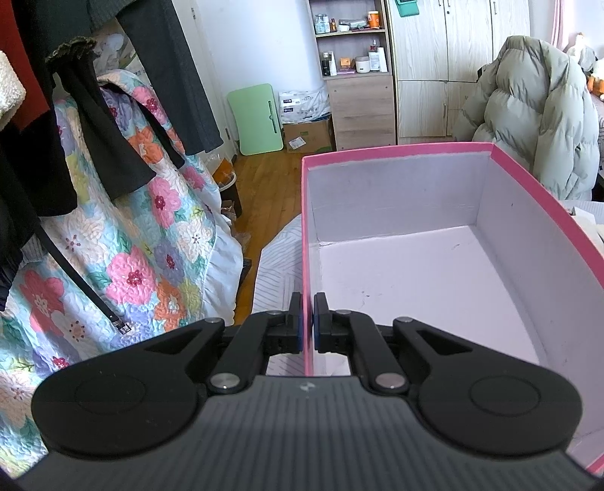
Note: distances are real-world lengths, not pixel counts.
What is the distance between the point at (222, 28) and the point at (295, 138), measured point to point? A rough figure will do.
Approx. 4 ft
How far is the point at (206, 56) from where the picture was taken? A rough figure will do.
Approx. 6 ft
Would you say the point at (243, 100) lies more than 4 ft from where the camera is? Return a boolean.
True
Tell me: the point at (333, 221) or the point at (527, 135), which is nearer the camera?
The point at (333, 221)
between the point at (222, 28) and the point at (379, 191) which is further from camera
The point at (222, 28)
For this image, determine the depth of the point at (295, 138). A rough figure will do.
Approx. 7 ft
